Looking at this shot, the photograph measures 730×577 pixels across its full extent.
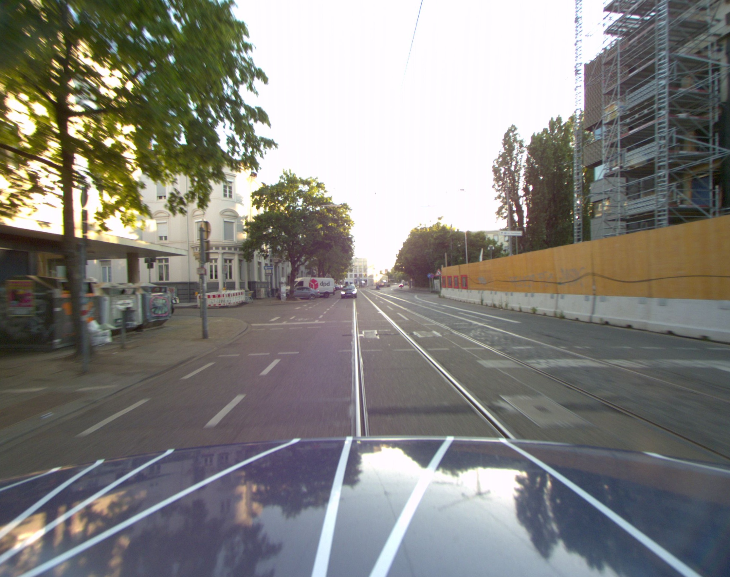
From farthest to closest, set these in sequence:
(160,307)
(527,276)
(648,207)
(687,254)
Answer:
1. (648,207)
2. (527,276)
3. (160,307)
4. (687,254)

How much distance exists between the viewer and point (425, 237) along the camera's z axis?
66.6 meters

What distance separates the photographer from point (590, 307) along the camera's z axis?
1146 centimetres

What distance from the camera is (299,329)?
11284 millimetres

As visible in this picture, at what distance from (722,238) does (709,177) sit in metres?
16.3

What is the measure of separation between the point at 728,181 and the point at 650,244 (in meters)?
15.7

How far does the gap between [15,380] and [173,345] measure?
3.23 metres

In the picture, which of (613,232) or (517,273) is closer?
(517,273)

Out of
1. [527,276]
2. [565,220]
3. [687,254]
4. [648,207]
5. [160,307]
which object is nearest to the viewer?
[687,254]

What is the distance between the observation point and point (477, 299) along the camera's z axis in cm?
2181

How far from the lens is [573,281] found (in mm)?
12299

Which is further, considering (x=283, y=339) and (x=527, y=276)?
(x=527, y=276)

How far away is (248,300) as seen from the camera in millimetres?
28548

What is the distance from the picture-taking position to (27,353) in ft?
21.3

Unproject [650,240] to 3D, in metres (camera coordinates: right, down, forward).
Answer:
(8.35, -1.42, 9.20)

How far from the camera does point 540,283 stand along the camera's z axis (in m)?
14.4

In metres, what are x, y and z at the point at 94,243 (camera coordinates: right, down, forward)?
(-9.34, -1.55, 9.78)

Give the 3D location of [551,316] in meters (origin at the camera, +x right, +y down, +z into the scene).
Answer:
(8.12, 1.22, 13.48)

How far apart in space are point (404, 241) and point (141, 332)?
55.8m

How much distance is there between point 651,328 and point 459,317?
633 cm

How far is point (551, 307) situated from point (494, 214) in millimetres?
34768

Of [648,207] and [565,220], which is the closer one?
[648,207]

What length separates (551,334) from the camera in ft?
31.1
